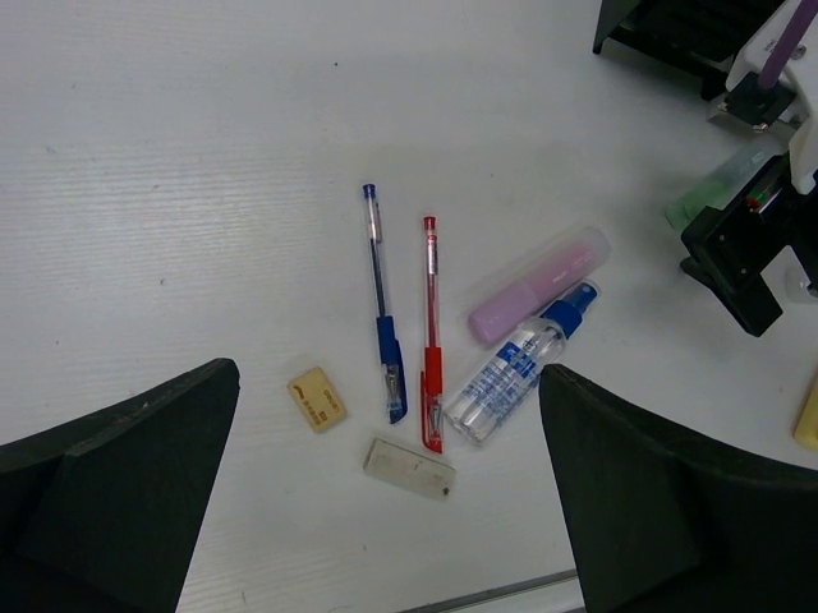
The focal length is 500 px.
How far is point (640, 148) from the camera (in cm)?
36.6
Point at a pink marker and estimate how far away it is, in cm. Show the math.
Location: (583, 252)
Edge pixels: (530, 274), (550, 300)
Size in the image = sqrt((550 - 530)**2 + (300 - 274)**2) = 33 px
True size ~ 2.2 cm
Depth = focal length * true size / size in the image = 500 * 2.2 / 33 = 33.3 cm
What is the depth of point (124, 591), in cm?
9.2
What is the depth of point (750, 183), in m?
0.26
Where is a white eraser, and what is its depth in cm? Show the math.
Location: (390, 462)
Edge pixels: (367, 454), (451, 487)
Size in the image = sqrt((451 - 367)**2 + (487 - 454)**2) = 90 px
True size ~ 5.5 cm
Depth = focal length * true size / size in the image = 500 * 5.5 / 90 = 30.6 cm
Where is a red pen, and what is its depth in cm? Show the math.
Location: (432, 354)
Edge pixels: (428, 217), (432, 450)
Size in the image = sqrt((432 - 428)**2 + (450 - 217)**2) = 233 px
True size ~ 14.5 cm
Depth = focal length * true size / size in the image = 500 * 14.5 / 233 = 31.1 cm
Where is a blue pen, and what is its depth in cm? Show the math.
Location: (387, 341)
Edge pixels: (367, 184), (399, 421)
Size in the image = sqrt((399 - 367)**2 + (421 - 184)**2) = 239 px
True size ~ 14.7 cm
Depth = focal length * true size / size in the image = 500 * 14.7 / 239 = 30.8 cm
